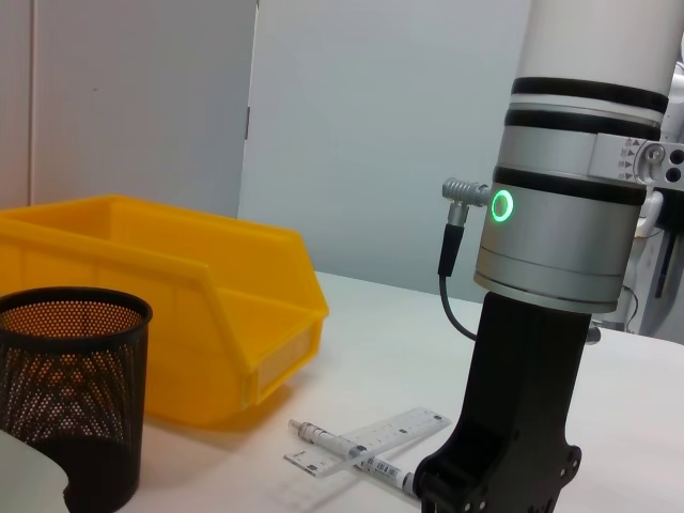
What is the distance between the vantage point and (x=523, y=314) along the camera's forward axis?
258 millimetres

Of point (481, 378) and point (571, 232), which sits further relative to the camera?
point (481, 378)

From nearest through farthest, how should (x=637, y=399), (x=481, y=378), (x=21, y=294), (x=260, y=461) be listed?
1. (x=481, y=378)
2. (x=21, y=294)
3. (x=260, y=461)
4. (x=637, y=399)

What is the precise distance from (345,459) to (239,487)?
0.069 meters

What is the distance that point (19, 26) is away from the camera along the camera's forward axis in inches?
19.17

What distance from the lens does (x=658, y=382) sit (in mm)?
637

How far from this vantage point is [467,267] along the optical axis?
3.073ft

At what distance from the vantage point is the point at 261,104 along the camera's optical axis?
87.8cm

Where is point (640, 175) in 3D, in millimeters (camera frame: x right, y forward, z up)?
(111, 237, 30)

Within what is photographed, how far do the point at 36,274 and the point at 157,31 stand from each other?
1.004 ft

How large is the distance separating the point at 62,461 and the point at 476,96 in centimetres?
69.6

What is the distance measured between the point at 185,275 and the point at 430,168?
1.779 ft

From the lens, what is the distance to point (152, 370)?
0.445 metres

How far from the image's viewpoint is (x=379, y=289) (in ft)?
2.734

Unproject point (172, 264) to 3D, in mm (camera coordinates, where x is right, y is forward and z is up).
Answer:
(-102, 413, -4)

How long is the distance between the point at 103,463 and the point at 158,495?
0.047 metres

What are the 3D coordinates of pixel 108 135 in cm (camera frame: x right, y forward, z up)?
(-21.1, 61.3, 11.6)

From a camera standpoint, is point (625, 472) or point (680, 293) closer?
point (625, 472)

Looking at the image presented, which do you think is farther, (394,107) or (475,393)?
(394,107)

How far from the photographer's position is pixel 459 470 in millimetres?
272

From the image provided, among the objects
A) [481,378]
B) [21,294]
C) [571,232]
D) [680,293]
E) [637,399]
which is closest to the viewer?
[571,232]

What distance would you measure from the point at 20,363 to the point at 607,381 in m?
0.518

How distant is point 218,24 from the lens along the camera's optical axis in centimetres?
76.1
